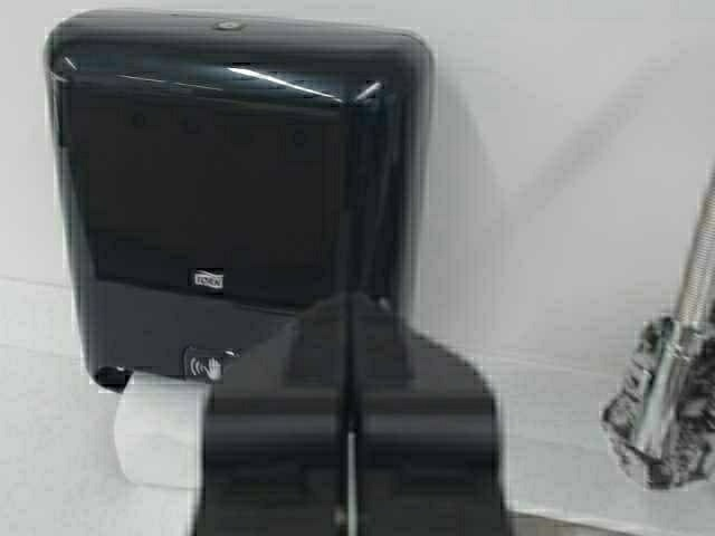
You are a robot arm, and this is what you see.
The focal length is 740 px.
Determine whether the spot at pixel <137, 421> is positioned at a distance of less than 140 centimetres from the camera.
Yes
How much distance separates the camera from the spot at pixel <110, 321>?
Approx. 63.7 centimetres
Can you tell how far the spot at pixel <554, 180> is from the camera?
Approx. 67.4 centimetres
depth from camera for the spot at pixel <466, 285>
Approx. 73.6 centimetres
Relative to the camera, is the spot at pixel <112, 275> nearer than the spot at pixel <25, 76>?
Yes
